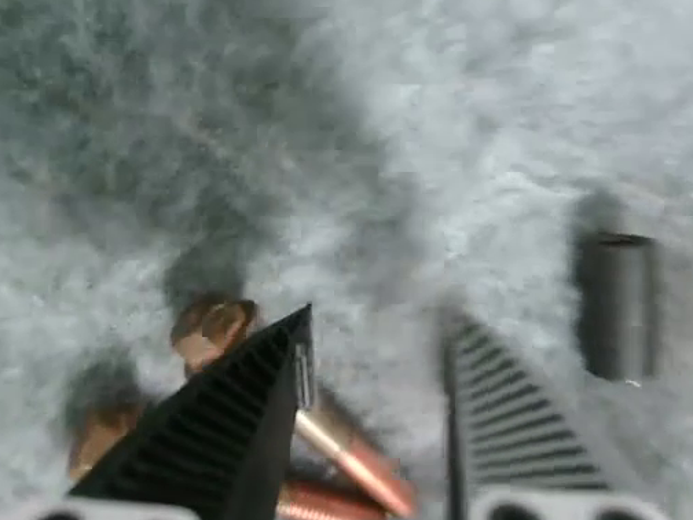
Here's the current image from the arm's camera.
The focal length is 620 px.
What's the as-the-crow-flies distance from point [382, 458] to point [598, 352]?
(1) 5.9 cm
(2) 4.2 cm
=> (1)
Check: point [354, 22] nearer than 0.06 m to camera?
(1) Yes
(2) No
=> (2)
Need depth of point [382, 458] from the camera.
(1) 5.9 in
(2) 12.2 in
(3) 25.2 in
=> (1)
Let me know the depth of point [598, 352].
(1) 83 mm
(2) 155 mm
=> (2)
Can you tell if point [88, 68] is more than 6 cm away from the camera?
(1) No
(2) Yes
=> (2)
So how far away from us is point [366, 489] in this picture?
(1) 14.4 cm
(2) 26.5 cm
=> (1)
